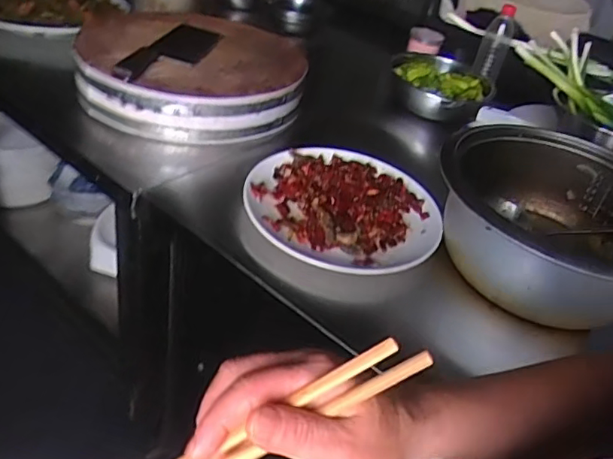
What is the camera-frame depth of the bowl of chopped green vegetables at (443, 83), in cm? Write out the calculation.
Edge pixels: (393, 77), (494, 89)
Physical size across the view ≈ 23.6 cm
Size in pixels = √((494 − 393)² + (89 − 77)²) = 102 px
Focal length ≈ 560 px
Depth = focal length × physical size / size in pixels = 560 × 23.6 / 102 = 129.6 cm
